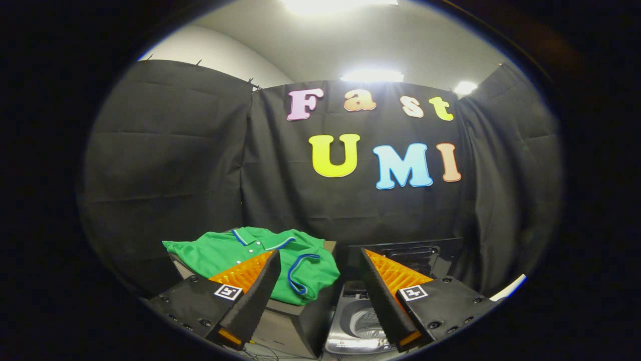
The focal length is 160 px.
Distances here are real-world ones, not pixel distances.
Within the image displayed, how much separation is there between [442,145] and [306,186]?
99.5cm

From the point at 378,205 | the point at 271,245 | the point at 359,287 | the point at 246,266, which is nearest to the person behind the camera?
the point at 246,266

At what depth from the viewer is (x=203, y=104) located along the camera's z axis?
2.235ft

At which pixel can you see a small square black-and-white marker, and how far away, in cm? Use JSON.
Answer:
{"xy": [228, 292], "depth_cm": 6.0}

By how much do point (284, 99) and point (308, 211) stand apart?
0.99 meters

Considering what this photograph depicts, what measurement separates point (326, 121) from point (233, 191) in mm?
832

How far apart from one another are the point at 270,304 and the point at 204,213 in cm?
81.7

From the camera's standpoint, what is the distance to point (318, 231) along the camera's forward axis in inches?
39.44

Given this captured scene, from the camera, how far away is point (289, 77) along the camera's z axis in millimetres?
2230

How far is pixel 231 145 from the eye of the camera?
0.94 m

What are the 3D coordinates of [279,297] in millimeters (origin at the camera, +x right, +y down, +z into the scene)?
(-70, 189, 187)

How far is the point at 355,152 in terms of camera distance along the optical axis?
1009mm

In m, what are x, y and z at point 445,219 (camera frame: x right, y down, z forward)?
(0.791, 0.244, 0.852)

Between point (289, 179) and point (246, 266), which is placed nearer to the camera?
point (246, 266)

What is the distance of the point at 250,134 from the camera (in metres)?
1.04

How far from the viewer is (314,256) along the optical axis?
0.29 m

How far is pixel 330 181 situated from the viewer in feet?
3.35

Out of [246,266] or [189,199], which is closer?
[246,266]
